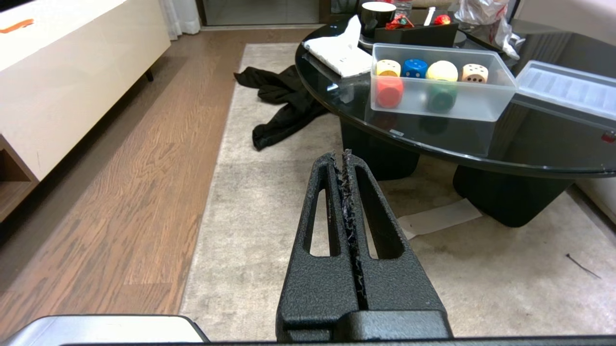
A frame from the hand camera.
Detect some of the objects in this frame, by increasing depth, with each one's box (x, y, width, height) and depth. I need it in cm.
clear plastic container: [371, 43, 146, 79]; 56.5 cm
colored dice: [426, 83, 31, 30]; 57.7 cm
colored dice: [376, 76, 28, 33]; 58.5 cm
colored dice: [426, 61, 33, 21]; 63.8 cm
colored dice: [460, 64, 28, 20]; 64.2 cm
colored dice: [402, 59, 26, 19]; 65.3 cm
colored dice: [376, 60, 25, 17]; 65.4 cm
clear plastic container: [513, 61, 103, 67]; 69.0 cm
white tissue pack: [303, 15, 69, 62]; 73.5 cm
white paper strip: [398, 198, 84, 42]; 94.4 cm
white cabinet: [0, 0, 170, 181]; 98.5 cm
black cloth: [234, 65, 93, 85]; 129.4 cm

